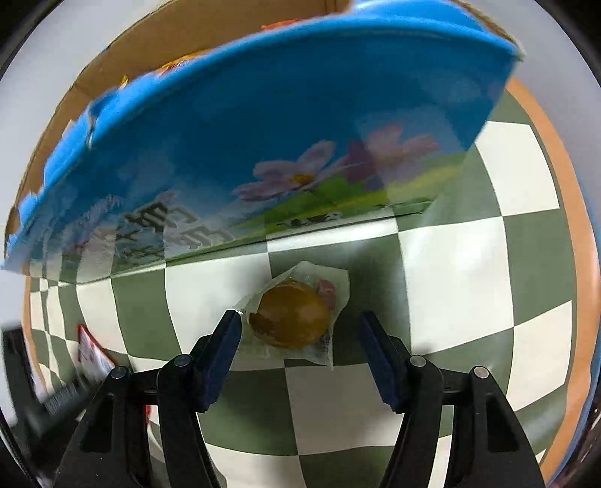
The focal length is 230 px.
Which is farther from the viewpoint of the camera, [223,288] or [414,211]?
[223,288]

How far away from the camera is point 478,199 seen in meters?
0.117

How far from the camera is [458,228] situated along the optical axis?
11.9 cm

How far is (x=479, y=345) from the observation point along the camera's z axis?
0.349 feet

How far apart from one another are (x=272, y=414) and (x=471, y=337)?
5.55 inches

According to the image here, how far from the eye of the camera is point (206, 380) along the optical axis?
68 mm

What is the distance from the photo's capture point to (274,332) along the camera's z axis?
110 millimetres

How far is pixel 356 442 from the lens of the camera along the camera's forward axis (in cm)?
11.8

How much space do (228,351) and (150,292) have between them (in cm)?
11.3

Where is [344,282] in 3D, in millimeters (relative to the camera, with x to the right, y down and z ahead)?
(23, 15, 128)

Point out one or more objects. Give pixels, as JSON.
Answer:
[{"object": "clear-wrapped round brown bun", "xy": [292, 314]}]

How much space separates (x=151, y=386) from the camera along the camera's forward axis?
61 mm

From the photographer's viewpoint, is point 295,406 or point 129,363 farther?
point 129,363

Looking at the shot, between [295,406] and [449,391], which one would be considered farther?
[295,406]

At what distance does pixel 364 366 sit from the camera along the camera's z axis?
0.123 metres

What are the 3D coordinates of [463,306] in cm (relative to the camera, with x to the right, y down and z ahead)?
(9.7, 3.0, 11.3)

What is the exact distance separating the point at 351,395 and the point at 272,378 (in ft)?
0.168

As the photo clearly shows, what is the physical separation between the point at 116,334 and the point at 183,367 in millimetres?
180
